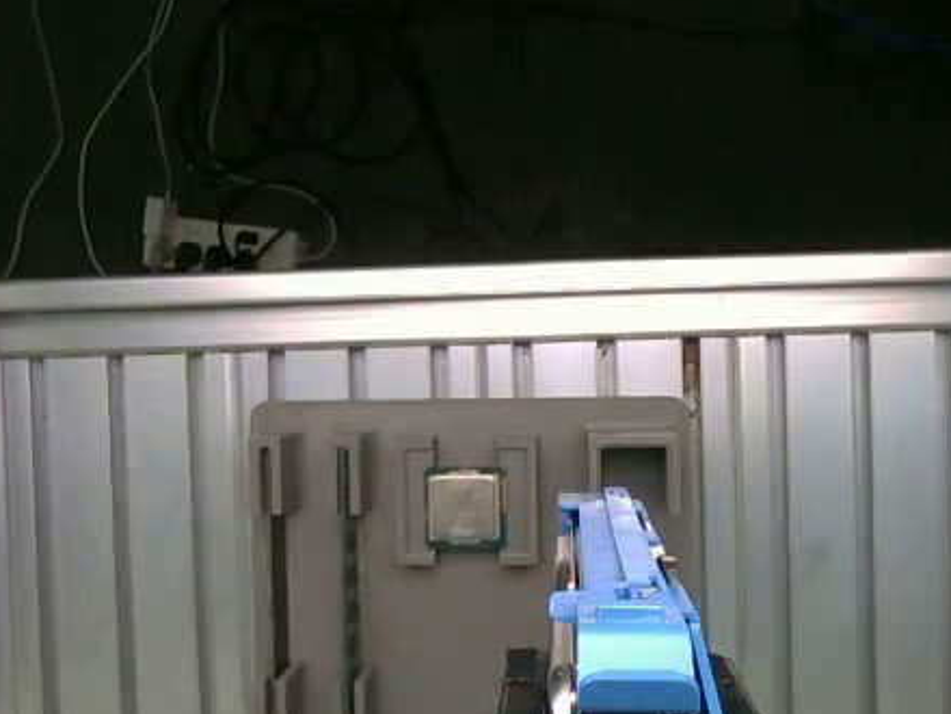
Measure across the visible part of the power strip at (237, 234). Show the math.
True size ≈ 21.3 cm
Edges: (143, 234), (295, 234)
Size in the image = 295 - 143 = 152 px
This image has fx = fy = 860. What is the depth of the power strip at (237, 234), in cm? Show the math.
Depth = focal length * true size / size in the image = 860 * 21.3 / 152 = 120.5 cm
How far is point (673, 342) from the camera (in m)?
0.403
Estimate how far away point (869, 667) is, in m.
0.402
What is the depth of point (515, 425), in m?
0.395
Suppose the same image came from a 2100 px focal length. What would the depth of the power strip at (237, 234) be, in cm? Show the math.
Depth = focal length * true size / size in the image = 2100 * 21.3 / 152 = 294.3 cm
